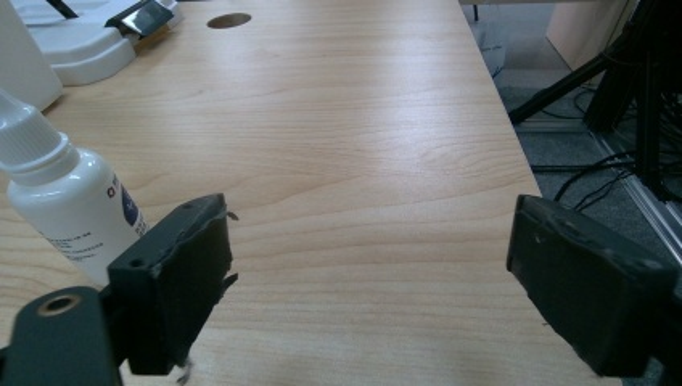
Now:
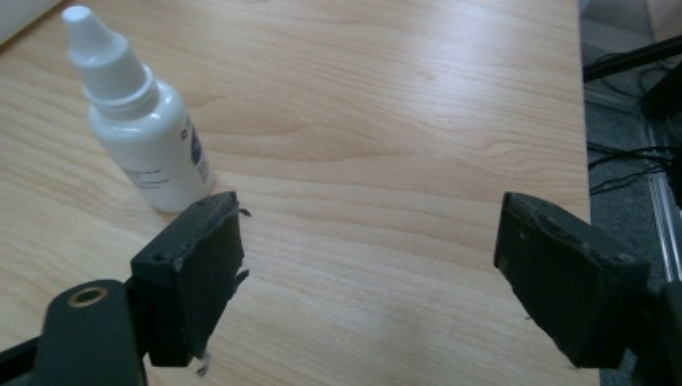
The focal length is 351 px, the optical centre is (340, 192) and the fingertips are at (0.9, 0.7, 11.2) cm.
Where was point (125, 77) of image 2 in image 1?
[35, 139]
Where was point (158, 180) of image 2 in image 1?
[91, 246]
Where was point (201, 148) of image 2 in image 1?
[138, 210]
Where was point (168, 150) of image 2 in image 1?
[94, 209]
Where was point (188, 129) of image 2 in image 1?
[116, 187]
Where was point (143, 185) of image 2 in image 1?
[77, 256]
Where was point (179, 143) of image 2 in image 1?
[106, 202]
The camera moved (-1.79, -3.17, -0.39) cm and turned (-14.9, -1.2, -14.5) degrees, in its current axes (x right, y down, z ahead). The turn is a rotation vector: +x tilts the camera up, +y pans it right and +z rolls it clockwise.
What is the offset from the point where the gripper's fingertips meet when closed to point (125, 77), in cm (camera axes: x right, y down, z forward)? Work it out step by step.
In image 1: (35, 139)
Lens distortion: small
With the camera's turn undone = (35, 139) rotated by (14.9, 1.2, 14.5) degrees = (52, -42)
Disparity in y = -42 - 77 = -119 px
Pixels from centre = -42 - 192 = -234 px
Depth = (focal length * move down - pixels from centre * move ahead) / disparity = (351 * (-3.17) - (-234) * (-0.39)) / (-119) = (-1112.67 - 91.26) / (-119) = -1203.93 / (-119) = 10.1 cm
Right of the camera = (x - centre x) * depth / focal length = (125 - 340) * 10.1 / 351 = -6.2 cm
Down from the camera = (y - centre y) * depth / focal length = (77 - 192) * 10.1 / 351 = -3.3 cm
From the fingertips = (right, down, depth) - fingertips = (-6.2, -3.3, 10.1) - (0.9, 0.7, 11.2) = (-7.1, -4.0, -1.1) cm
Would closing now pinch that exact spot? no
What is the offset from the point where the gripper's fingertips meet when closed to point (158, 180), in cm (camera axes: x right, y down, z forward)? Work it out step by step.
In image 1: (91, 246)
Lens distortion: small
With the camera's turn undone = (91, 246) rotated by (14.9, 1.2, 14.5) degrees = (104, 92)
Disparity in y = 92 - 180 = -88 px
Pixels from centre = 92 - 192 = -100 px
Depth = (focal length * move down - pixels from centre * move ahead) / disparity = (351 * (-3.17) - (-100) * (-0.39)) / (-88) = (-1112.67 - 39) / (-88) = -1151.67 / (-88) = 13.1 cm
Right of the camera = (x - centre x) * depth / focal length = (158 - 340) * 13.1 / 351 = -6.8 cm
Down from the camera = (y - centre y) * depth / focal length = (180 - 192) * 13.1 / 351 = -0.4 cm
From the fingertips = (right, down, depth) - fingertips = (-6.8, -0.4, 13.1) - (0.9, 0.7, 11.2) = (-7.7, -1.1, 1.9) cm
Would closing now pinch that exact spot? no
